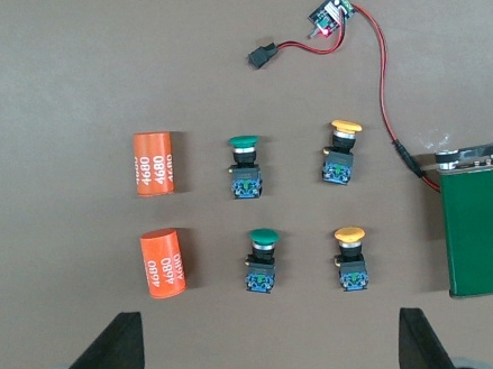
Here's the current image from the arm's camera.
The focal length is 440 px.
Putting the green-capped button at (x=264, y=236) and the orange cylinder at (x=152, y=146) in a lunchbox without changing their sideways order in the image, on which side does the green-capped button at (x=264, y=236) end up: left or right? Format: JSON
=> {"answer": "right"}
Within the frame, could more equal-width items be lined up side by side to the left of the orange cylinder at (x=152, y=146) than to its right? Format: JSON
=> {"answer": "no"}
